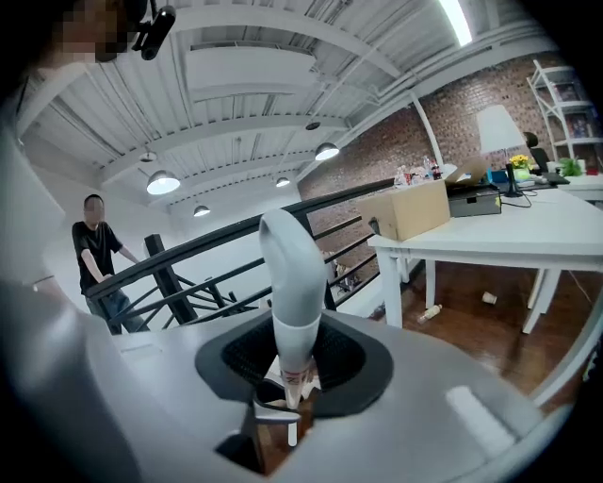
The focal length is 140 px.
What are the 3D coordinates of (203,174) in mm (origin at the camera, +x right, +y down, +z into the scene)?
(-2754, -1800, 3503)

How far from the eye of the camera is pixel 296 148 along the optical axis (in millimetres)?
4312

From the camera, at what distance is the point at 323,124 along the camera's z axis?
282.6cm

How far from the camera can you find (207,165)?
129.72 inches

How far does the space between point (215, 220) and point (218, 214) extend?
25.3cm

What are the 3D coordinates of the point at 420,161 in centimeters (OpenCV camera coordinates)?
(244.5, -150.1, 212.5)

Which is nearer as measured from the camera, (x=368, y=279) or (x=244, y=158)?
(x=368, y=279)

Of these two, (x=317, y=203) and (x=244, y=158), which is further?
(x=244, y=158)

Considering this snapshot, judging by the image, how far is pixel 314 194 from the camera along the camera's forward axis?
5916 mm

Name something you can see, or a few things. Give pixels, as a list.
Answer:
- cup (488, 298)

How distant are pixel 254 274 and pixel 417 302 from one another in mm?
5715

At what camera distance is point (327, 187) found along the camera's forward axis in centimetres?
500.8

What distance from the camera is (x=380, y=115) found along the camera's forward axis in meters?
2.327

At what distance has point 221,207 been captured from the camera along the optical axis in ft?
17.397

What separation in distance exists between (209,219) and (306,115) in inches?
192.52

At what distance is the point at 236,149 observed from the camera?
3.172 meters

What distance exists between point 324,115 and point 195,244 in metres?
3.892

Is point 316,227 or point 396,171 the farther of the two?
point 316,227
